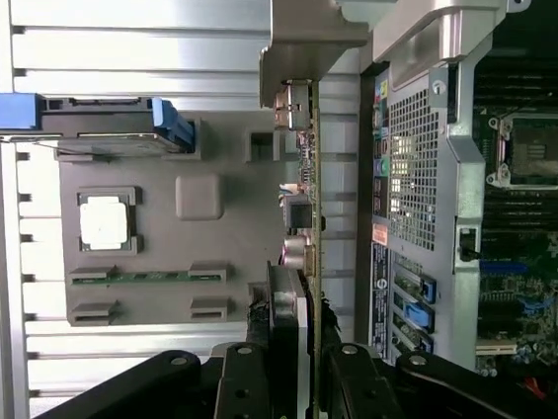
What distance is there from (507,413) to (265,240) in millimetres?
317

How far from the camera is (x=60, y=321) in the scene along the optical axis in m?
0.39

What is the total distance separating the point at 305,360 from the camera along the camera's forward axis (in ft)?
0.41

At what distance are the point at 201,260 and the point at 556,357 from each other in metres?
0.38

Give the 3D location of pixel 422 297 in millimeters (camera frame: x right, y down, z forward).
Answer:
(101, 63, 277)

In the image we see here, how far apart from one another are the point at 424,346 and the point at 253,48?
0.30 m

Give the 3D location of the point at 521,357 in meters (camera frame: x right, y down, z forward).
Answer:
(0.249, 0.152, 0.401)

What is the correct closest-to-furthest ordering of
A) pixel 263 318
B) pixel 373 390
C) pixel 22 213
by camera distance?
1. pixel 373 390
2. pixel 263 318
3. pixel 22 213

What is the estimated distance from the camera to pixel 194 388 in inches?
3.87

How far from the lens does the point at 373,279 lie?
391 millimetres

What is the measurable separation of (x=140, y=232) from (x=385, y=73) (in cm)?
27.5

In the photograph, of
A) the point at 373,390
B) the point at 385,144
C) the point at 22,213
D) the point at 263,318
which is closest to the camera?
the point at 373,390

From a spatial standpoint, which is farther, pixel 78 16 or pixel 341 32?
pixel 78 16

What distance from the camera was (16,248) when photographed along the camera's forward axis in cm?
38.0

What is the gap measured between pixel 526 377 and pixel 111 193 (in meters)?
0.44

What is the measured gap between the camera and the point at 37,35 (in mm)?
367

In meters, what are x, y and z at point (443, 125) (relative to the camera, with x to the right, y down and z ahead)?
(0.105, -0.053, 0.247)

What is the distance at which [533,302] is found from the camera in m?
0.40

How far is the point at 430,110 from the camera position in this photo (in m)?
0.27

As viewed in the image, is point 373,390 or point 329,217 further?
point 329,217

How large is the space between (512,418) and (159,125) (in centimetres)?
20.2

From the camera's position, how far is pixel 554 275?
15.87 inches

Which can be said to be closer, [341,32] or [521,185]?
[341,32]
